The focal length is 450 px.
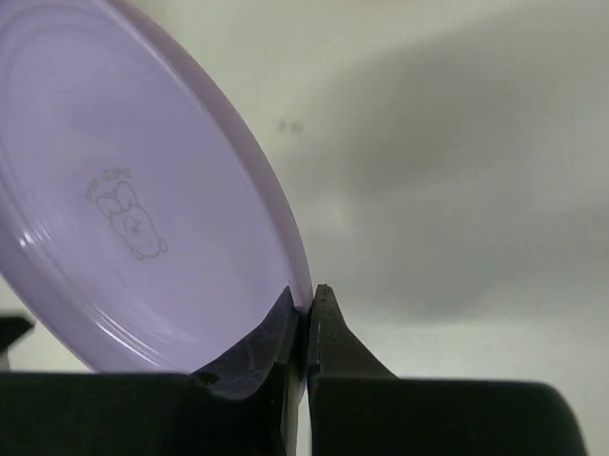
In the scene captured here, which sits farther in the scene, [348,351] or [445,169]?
[445,169]

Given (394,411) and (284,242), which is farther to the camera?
(284,242)

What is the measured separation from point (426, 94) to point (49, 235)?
0.25 meters

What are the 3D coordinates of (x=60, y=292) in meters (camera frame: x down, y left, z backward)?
(0.034, 0.125, -0.232)

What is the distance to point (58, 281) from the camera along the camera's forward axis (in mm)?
231

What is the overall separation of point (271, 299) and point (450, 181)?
0.20 metres

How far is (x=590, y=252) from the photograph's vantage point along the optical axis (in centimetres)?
26.5

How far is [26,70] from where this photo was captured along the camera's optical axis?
16.8 cm

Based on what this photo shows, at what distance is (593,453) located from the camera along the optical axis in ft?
0.90

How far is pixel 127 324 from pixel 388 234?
193 mm

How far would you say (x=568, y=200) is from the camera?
0.882 ft

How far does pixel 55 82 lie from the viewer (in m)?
0.17

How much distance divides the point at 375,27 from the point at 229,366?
1.003 ft

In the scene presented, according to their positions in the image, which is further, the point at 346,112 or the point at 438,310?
the point at 346,112

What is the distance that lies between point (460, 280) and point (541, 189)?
0.08 metres

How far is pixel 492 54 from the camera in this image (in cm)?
28.5

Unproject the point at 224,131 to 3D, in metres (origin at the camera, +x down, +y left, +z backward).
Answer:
(-0.026, 0.021, -0.119)

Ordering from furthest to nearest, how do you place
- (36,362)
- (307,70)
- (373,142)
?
1. (36,362)
2. (307,70)
3. (373,142)

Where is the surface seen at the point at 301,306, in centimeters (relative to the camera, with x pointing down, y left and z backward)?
(2.1, 0.1, -12.1)

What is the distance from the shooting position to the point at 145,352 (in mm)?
219

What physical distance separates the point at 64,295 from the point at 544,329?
0.29 metres

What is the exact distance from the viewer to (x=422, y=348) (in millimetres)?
327

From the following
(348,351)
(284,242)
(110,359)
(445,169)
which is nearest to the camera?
(348,351)
